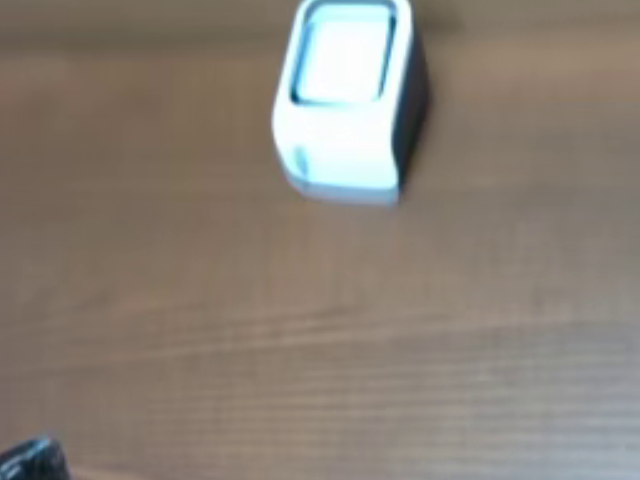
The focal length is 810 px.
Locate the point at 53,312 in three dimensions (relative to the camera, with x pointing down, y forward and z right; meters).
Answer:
(0.051, 0.627, -0.188)

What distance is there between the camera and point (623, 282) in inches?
18.78

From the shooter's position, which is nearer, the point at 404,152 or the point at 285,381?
the point at 285,381

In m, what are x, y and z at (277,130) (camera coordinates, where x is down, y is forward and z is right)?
(-0.077, 0.572, -0.027)

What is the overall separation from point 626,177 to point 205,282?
11.85 inches

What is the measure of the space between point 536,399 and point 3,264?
0.429 m

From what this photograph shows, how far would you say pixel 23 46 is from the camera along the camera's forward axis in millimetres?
836

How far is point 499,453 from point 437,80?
29.9 cm

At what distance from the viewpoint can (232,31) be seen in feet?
2.421

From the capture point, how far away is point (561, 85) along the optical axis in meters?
0.577

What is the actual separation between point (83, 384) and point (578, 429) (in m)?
0.331

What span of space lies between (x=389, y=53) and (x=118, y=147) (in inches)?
10.60

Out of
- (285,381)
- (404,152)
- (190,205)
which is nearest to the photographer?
(285,381)

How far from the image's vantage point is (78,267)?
25.34 inches

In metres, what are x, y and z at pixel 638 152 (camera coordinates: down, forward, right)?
(-0.059, 0.521, 0.217)

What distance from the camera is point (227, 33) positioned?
74.0cm

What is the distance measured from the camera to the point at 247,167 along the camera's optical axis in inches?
25.18

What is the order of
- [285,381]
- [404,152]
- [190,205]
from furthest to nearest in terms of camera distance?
[190,205], [404,152], [285,381]

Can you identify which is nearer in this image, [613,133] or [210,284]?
[613,133]

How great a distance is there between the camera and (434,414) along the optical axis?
1.569 ft

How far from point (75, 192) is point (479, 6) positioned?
0.358 metres

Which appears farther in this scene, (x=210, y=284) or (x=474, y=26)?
(x=474, y=26)

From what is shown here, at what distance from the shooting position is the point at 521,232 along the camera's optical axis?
1.713 feet
